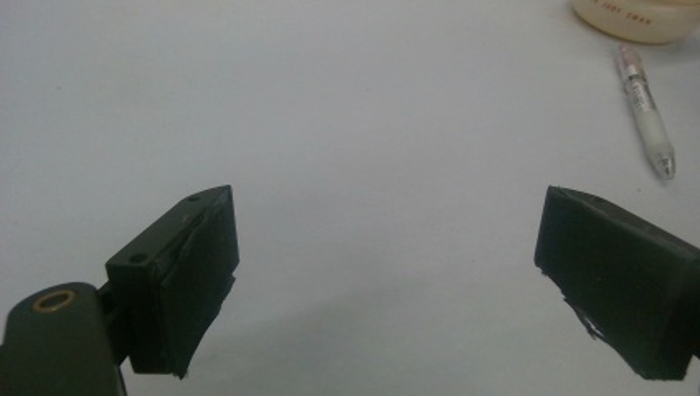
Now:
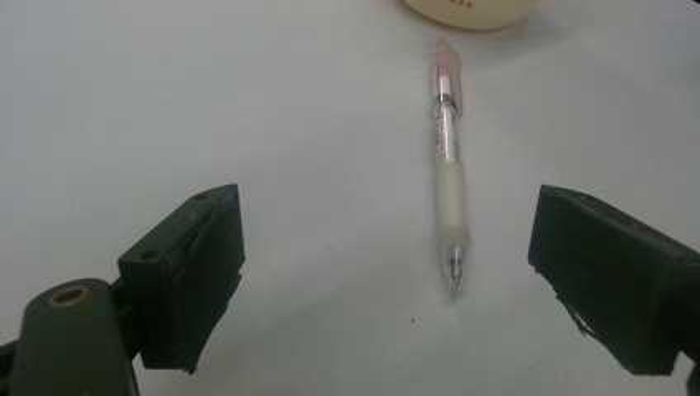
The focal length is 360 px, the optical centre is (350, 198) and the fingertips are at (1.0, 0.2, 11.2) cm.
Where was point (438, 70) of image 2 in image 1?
[625, 62]
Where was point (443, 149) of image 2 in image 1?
[642, 104]
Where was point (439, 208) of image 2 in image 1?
[644, 136]
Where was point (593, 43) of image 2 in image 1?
out of view
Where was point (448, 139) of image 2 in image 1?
[645, 99]
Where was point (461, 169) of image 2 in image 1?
[657, 116]
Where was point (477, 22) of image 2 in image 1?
[651, 36]
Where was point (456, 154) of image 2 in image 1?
[653, 107]
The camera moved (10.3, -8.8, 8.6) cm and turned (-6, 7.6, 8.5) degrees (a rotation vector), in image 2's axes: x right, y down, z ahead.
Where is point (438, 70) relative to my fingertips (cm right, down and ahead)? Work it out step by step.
Same point in image 1: (625, 62)
Lens distortion: small
Without the rotation = (625, 62) rotated by (6, -7.6, -8.5) degrees = (543, -4)
Shift in x = 543 - 438 = 105 px
Pixels from centre = 543 - 350 = 193 px
Depth = (focal length * move right - pixels from centre * move ahead) / shift = (360 * 10.3 - 193 * 8.6) / 105 = (3708 - 1659.8) / 105 = 2048.2 / 105 = 19.5 cm
Right of the camera = (x - centre x) * depth / focal length = (438 - 350) * 19.5 / 360 = 4.8 cm
Down from the camera = (y - centre y) * depth / focal length = (70 - 198) * 19.5 / 360 = -6.9 cm
Offset = (right, down, depth) - fingertips = (4.8, -6.9, 19.5) - (1.0, 0.2, 11.2) = (3.8, -7.1, 8.3) cm
Is that point where the fingertips would close? no
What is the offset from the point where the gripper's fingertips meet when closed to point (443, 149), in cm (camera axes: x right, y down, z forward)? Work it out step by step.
Same point in image 1: (642, 104)
Lens distortion: small
Without the rotation = (642, 104) rotated by (6, -7.6, -8.5) degrees = (561, 36)
Shift in x = 561 - 443 = 118 px
Pixels from centre = 561 - 350 = 211 px
Depth = (focal length * move right - pixels from centre * move ahead) / shift = (360 * 10.3 - 211 * 8.6) / 118 = (3708 - 1814.6) / 118 = 1893.4 / 118 = 16.0 cm
Right of the camera = (x - centre x) * depth / focal length = (443 - 350) * 16.0 / 360 = 4.1 cm
Down from the camera = (y - centre y) * depth / focal length = (149 - 198) * 16.0 / 360 = -2.2 cm
Offset = (right, down, depth) - fingertips = (4.1, -2.2, 16.0) - (1.0, 0.2, 11.2) = (3.1, -2.4, 4.8) cm
Is that point where the fingertips would close? no
